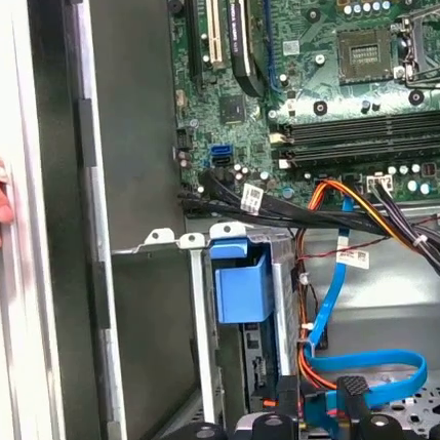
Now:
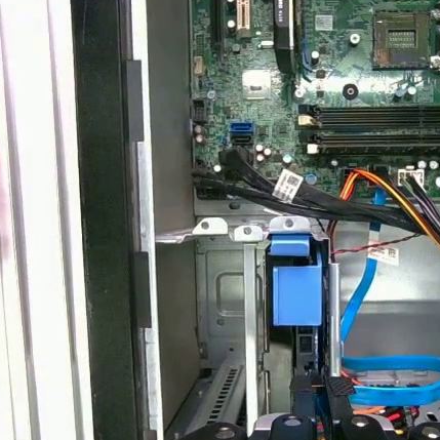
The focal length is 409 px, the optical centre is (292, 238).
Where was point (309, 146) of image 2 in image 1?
[280, 161]
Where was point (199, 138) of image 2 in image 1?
[183, 163]
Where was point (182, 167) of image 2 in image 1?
[166, 191]
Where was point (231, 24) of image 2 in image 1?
[206, 58]
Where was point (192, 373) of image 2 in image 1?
[185, 382]
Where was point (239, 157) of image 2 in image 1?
[210, 176]
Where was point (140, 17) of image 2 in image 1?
[88, 63]
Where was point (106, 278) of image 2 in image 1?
[68, 286]
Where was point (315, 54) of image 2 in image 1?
[283, 77]
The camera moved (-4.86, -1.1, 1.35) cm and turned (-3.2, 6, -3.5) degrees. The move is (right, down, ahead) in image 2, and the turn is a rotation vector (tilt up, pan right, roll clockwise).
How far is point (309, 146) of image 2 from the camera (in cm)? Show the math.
Same point in image 1: (280, 161)
Lens distortion: small
Corrected for the turn = (280, 161) rotated by (3.2, -6, 3.5) degrees = (242, 134)
Parallax in x = 242 - 309 = -67 px
Pixels from centre = 242 - 292 = -50 px
Depth = (focal length × move right - pixels from centre × move ahead) / parallax = (409 × (-4.86) - (-50) × 1.35) / (-67) = (-1987.74 - (-67.5)) / (-67) = -1920.24 / (-67) = 28.7 cm
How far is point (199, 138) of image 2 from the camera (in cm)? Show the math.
Same point in image 1: (183, 163)
Lens distortion: small
Corrected for the turn = (183, 163) rotated by (3.2, -6, 3.5) degrees = (140, 128)
Parallax in x = 140 - 199 = -59 px
Pixels from centre = 140 - 292 = -152 px
Depth = (focal length × move right - pixels from centre × move ahead) / parallax = (409 × (-4.86) - (-152) × 1.35) / (-59) = (-1987.74 - (-205.2)) / (-59) = -1782.54 / (-59) = 30.2 cm
